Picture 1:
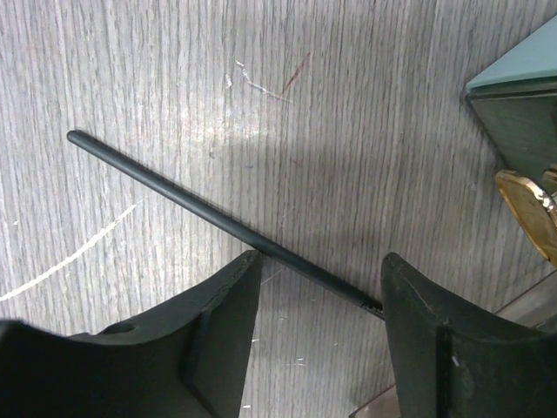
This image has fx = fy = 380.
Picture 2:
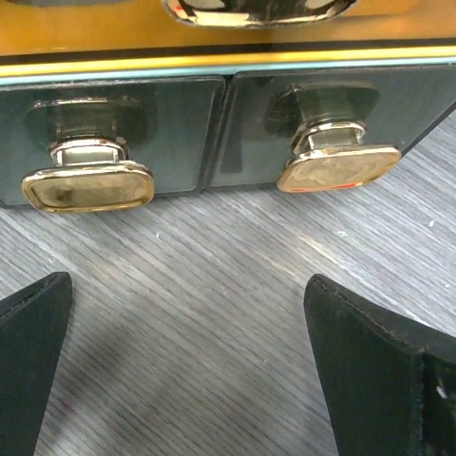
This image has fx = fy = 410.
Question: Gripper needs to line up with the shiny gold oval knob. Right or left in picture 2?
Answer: left

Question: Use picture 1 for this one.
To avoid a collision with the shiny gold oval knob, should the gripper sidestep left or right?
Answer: left

